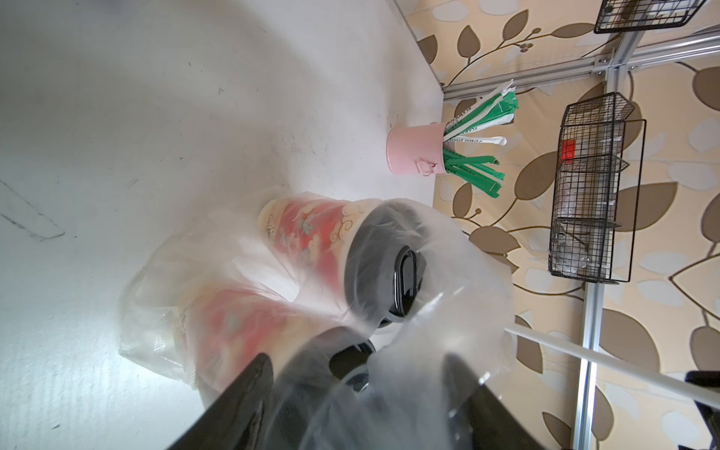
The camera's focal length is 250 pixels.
- Camera distance of the point at (162, 304) (millimetres)?
- 210mm.
- I want to know how far the point at (126, 169) is from the camera. Measure in millimetres.
- 186mm.
- ok so the point at (385, 77) and the point at (343, 118), which one is further away from the camera in this shot
- The point at (385, 77).
- What is the distance between the camera and the point at (609, 315) (millimetres)?
- 600mm.
- Estimate the real-world distance between the point at (162, 304) and the point at (483, 51). Measure in millimetres.
- 806mm.
- Taking 1000mm as the threshold, is the point at (483, 51) beyond it from the camera? (Y/N)
- N.
- Find the depth of the point at (94, 291). Measure in millimetres.
- 177mm.
